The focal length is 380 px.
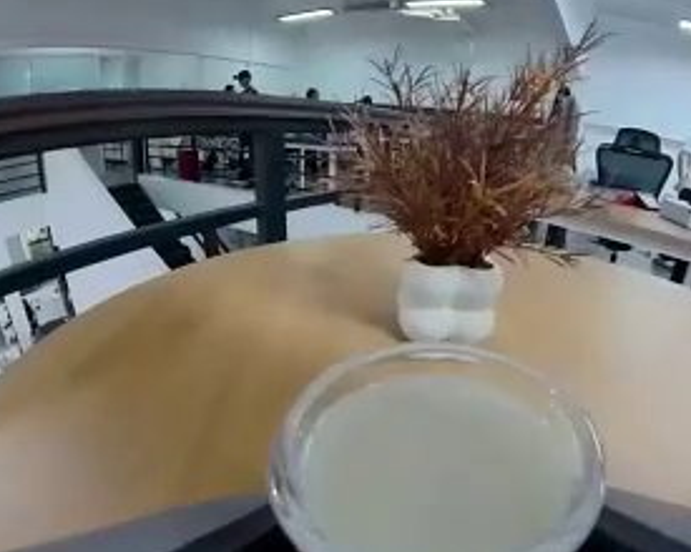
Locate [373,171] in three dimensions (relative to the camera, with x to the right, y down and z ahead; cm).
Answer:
(2.0, -8.2, 29.4)

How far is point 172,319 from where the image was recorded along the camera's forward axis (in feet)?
1.265

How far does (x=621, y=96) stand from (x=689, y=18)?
1.564 meters

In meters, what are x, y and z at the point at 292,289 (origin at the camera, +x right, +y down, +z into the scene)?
(-0.064, 0.016, 0.461)

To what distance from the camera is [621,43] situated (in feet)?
14.009

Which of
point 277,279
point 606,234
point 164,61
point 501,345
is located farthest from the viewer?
point 164,61

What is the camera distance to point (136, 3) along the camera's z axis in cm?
506.1

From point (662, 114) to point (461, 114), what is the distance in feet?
21.498

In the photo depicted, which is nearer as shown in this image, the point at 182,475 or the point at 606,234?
the point at 182,475

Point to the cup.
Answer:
(438, 505)

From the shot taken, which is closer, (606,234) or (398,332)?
(398,332)

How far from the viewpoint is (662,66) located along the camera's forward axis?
4034 mm

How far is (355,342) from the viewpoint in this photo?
1.140 feet

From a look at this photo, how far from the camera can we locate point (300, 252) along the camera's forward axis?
59.9 centimetres

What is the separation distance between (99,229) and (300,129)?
3678mm

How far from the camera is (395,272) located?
530 mm

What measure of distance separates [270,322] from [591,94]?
6503mm

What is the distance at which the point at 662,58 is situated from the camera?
3.991 m
